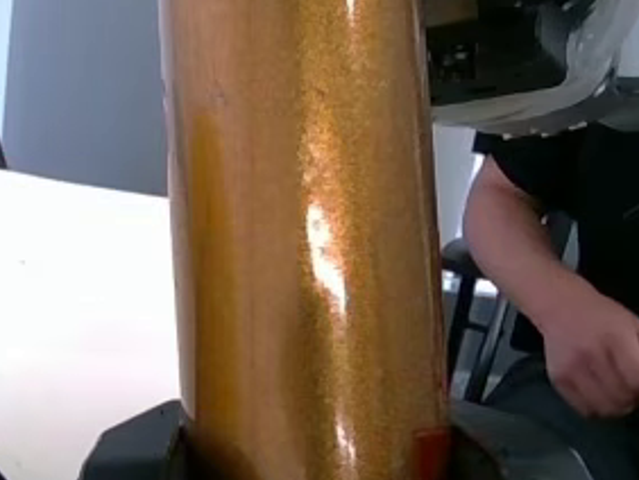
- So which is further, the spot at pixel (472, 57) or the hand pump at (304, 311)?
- The spot at pixel (472, 57).
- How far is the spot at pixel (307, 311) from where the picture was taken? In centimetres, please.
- Roughly 8.0cm.
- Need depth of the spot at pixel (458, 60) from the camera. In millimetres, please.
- Roughly 159mm.
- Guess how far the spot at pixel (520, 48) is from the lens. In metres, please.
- Roughly 0.153m.
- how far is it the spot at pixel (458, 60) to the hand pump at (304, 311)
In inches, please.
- Roughly 3.6in.
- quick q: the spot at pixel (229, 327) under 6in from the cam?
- Yep.
